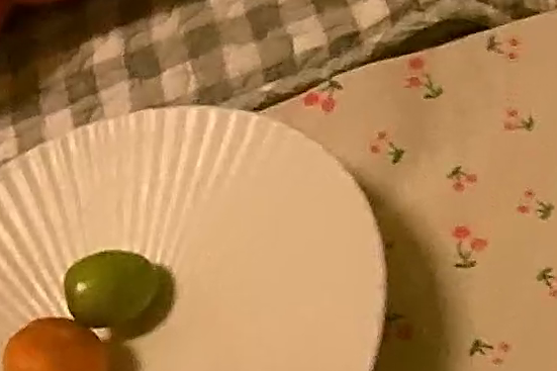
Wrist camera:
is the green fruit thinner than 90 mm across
yes
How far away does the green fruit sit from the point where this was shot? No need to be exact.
268 mm
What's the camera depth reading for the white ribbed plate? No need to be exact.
256 mm
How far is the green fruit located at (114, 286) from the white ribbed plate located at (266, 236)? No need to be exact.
57 mm
